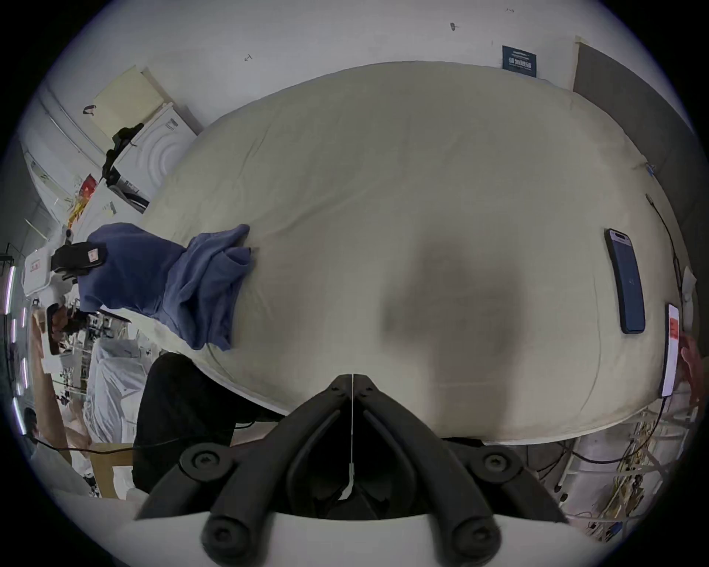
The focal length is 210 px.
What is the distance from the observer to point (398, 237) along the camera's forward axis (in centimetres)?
22.4

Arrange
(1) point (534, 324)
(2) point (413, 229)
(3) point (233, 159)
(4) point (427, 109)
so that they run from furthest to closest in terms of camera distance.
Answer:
(3) point (233, 159) > (4) point (427, 109) > (2) point (413, 229) > (1) point (534, 324)

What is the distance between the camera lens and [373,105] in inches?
13.80

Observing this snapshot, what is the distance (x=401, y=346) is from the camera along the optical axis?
0.613 feet

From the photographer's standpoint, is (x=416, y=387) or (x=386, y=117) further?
(x=386, y=117)

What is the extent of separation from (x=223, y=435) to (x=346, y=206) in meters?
0.457

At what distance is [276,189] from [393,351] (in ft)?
0.994

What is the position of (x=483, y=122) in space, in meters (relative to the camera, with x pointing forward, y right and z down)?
(0.258, 0.233, -0.293)

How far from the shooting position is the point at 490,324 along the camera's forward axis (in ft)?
0.555

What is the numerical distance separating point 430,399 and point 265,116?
84.8cm

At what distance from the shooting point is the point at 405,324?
0.631 ft

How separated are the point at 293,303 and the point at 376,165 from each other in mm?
222

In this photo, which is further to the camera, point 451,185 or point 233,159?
point 233,159

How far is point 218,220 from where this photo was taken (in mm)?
337

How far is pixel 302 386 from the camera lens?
19.8 centimetres

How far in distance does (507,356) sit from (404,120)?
0.397 metres

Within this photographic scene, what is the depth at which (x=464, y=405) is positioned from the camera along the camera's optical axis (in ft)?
0.499

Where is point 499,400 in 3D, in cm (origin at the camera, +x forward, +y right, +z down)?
(14.3, 13.3, 10.7)

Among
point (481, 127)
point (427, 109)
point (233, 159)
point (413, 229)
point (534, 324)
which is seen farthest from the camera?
point (233, 159)

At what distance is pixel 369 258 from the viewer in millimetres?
226

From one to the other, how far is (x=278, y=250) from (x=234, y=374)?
0.570 feet

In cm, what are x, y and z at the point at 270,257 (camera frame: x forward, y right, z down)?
(26.4, -11.1, -3.5)

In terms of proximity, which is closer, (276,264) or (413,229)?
(413,229)
